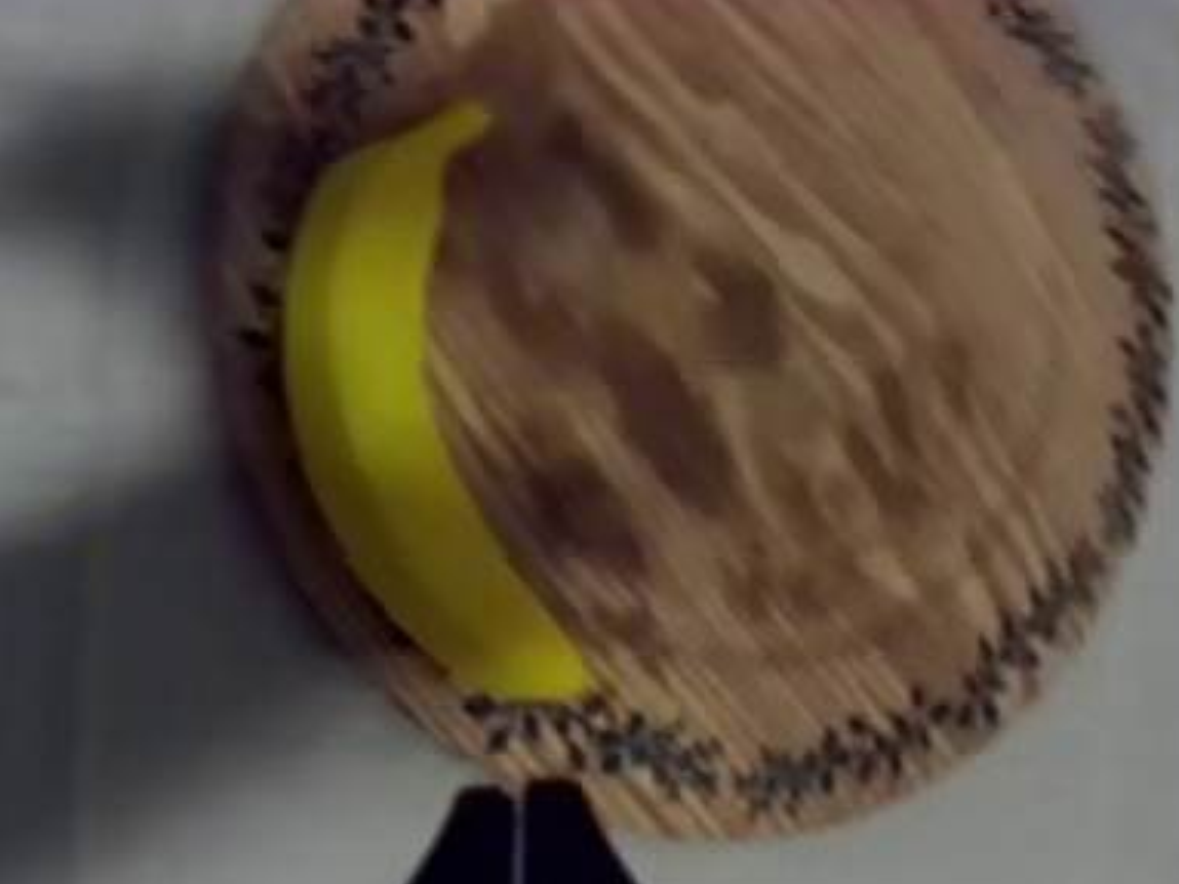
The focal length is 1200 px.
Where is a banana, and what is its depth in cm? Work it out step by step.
Location: (386, 429)
Edges: (368, 149), (469, 691)
Apparent size = √((469 − 368)² + (691 − 149)²) = 551 px
Real size ≈ 12.6 cm
Distance from the camera = focal length × real size / apparent size = 1200 × 12.6 / 551 = 27.4 cm
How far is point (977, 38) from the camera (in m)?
0.327
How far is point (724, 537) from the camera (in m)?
0.321
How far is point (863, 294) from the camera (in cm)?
32.7
